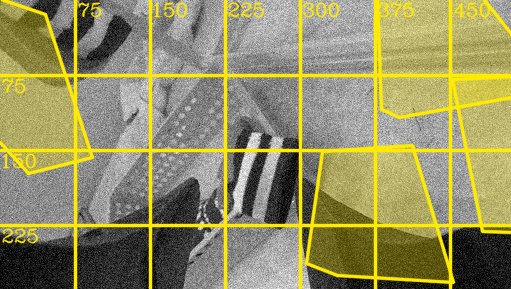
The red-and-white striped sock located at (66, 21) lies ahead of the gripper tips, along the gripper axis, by 164 mm.
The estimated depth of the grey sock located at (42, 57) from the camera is 244 mm.
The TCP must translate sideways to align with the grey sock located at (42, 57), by 198 mm left.
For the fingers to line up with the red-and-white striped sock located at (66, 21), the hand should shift 172 mm left.
